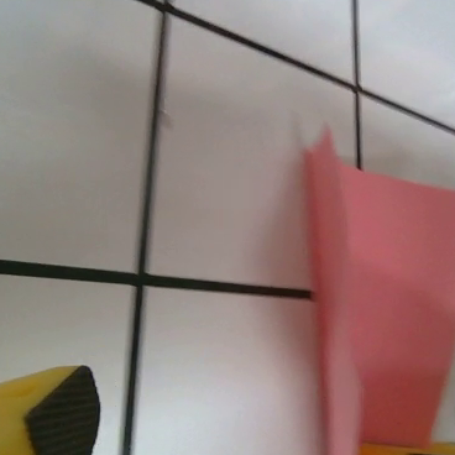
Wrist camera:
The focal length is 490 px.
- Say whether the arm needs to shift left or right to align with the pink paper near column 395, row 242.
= right
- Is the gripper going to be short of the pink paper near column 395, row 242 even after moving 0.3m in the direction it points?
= no
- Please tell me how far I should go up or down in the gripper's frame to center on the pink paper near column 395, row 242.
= 0.036m down
